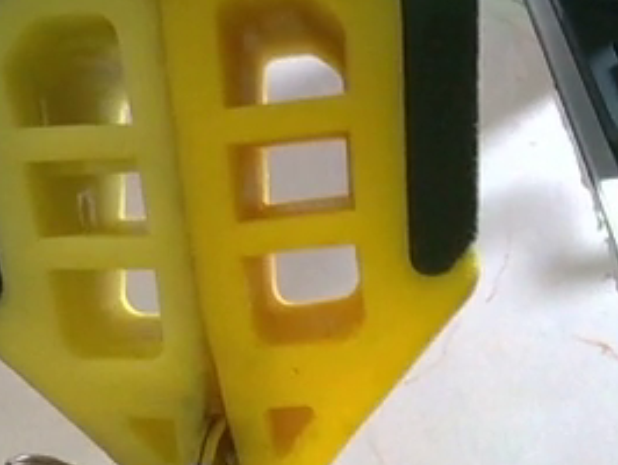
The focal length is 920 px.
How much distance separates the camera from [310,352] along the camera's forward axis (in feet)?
0.29

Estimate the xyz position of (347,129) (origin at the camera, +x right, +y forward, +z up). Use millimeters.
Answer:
(3, 81, 9)

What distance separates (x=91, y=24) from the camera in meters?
0.08

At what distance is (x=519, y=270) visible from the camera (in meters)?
0.34

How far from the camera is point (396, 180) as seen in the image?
0.08m

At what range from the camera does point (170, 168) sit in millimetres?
82

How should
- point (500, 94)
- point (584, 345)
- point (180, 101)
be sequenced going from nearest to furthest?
point (180, 101) < point (584, 345) < point (500, 94)

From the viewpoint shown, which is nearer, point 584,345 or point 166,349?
point 166,349

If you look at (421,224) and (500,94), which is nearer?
(421,224)

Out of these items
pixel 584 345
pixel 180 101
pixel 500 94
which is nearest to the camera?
pixel 180 101

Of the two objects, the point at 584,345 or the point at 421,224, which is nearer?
the point at 421,224

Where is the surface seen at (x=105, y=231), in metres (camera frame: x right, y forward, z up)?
(-0.020, 0.088, 0.000)

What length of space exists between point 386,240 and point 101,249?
2.7 centimetres

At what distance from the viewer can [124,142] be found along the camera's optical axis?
0.267 ft

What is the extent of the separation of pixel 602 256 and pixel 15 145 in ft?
0.95

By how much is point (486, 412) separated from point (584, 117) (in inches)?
5.37

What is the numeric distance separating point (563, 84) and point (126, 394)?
33.4 centimetres

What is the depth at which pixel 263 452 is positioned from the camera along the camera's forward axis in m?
0.09

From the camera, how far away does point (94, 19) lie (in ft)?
0.26

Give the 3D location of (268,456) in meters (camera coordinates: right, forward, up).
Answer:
(-0.004, 0.094, -0.022)

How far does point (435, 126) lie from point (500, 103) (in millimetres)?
319

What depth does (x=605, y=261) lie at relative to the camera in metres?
0.34
